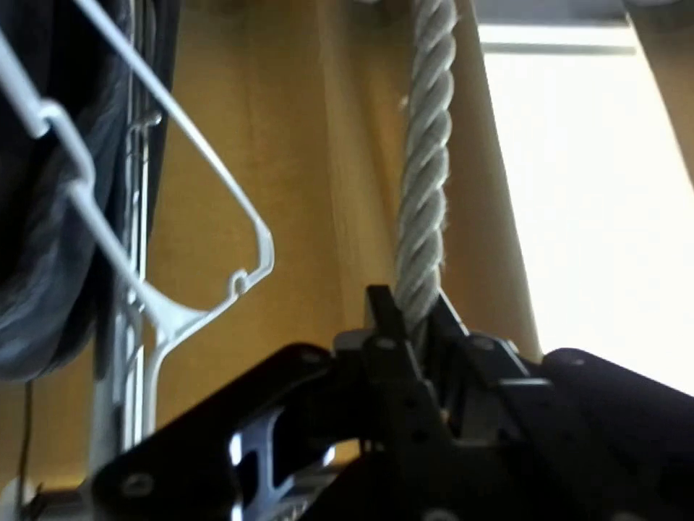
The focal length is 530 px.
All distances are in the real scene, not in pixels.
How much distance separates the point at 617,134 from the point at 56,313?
4.294ft

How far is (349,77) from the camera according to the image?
102.6cm

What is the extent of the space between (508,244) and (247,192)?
467 mm

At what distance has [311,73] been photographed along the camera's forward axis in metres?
1.00

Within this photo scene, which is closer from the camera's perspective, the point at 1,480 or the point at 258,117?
the point at 1,480

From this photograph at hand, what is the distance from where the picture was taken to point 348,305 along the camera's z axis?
855 mm

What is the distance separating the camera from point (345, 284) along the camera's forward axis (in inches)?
34.21

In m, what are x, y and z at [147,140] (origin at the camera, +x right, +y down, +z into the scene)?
(-0.116, -0.070, 0.299)

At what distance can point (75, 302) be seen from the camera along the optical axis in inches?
10.42

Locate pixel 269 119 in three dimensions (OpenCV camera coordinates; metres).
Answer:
(-0.150, -0.271, 1.011)

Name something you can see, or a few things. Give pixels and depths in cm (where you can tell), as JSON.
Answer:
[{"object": "white rope", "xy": [428, 145]}, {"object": "white hanger", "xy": [169, 319]}, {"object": "curtain", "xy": [258, 145], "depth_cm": 100.3}]

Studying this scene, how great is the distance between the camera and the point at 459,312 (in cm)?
93.6

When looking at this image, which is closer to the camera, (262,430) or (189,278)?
(262,430)

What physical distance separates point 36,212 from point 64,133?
4.0 centimetres

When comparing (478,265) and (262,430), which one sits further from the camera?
(478,265)

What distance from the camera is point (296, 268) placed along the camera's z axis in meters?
0.90

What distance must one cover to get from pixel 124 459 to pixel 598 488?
72 mm

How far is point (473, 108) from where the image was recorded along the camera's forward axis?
100.0 cm
